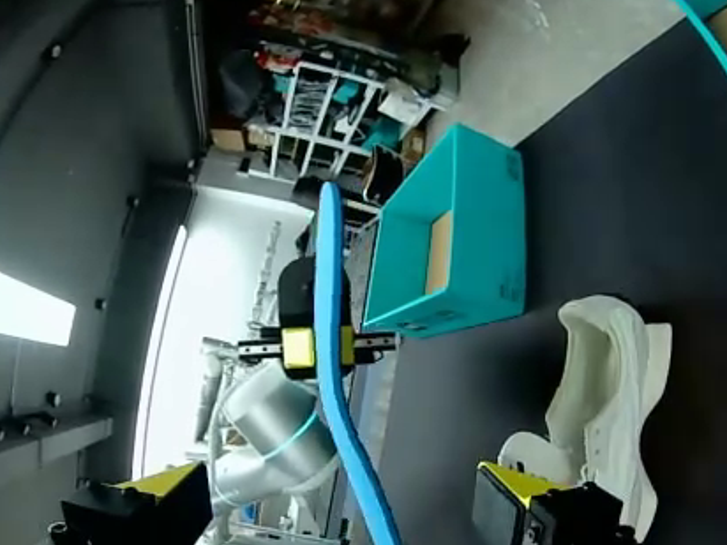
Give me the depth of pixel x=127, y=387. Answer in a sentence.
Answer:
Looking through the camera, pixel x=127, y=387 is about 13.2 feet away.
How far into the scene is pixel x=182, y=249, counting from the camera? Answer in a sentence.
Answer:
The distance between the lens and pixel x=182, y=249 is 15.5 feet.
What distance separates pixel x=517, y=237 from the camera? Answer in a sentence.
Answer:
The z-distance from the camera to pixel x=517, y=237 is 1.8 feet.
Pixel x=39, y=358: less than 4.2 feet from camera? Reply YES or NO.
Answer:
NO
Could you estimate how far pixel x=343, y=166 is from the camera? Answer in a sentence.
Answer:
From the look of it, pixel x=343, y=166 is 15.7 feet from the camera.
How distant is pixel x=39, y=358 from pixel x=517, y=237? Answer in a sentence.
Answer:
The estimated distance from pixel x=39, y=358 to pixel x=517, y=237 is 13.5 feet.
